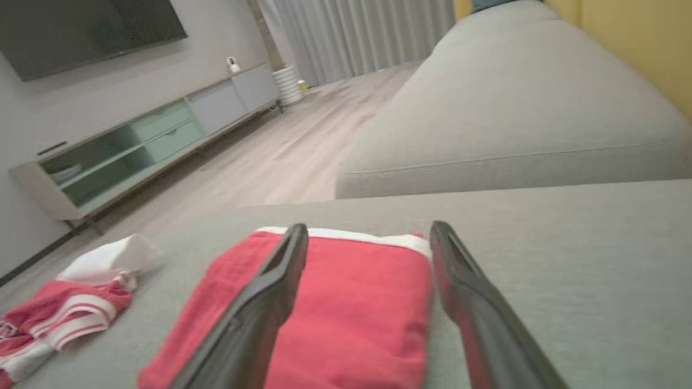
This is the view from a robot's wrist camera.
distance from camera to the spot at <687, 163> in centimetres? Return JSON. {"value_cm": 33.8}
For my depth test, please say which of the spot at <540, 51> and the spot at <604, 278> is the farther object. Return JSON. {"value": "spot at <540, 51>"}
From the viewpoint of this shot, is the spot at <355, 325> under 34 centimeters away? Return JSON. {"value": true}
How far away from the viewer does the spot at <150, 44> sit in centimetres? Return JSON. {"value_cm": 232.0}
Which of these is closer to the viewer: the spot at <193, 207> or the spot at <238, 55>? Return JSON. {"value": "spot at <193, 207>"}
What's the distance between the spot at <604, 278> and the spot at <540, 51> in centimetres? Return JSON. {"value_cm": 74.4}
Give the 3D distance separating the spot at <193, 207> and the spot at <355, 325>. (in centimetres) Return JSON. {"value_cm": 171.9}
